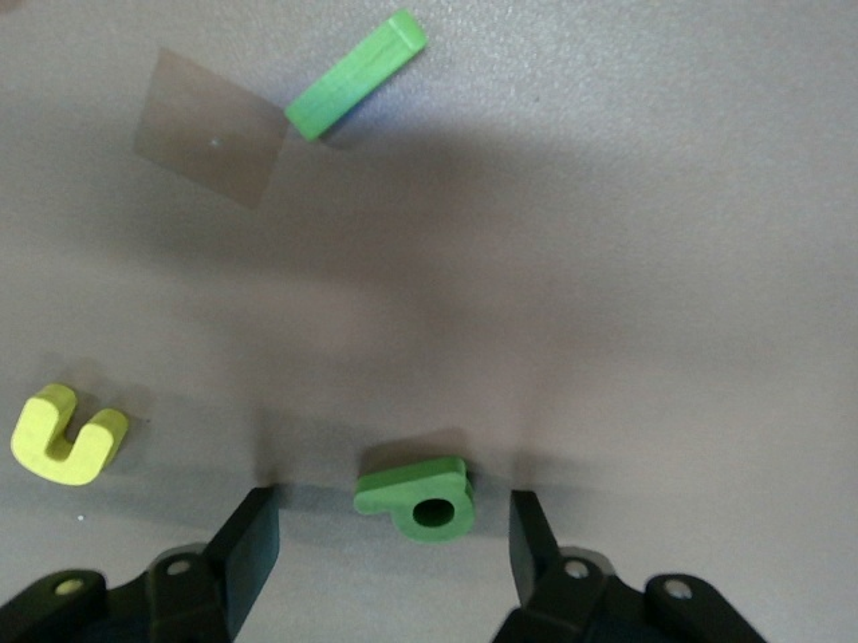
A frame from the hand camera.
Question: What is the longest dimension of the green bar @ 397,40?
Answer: 1.3 in

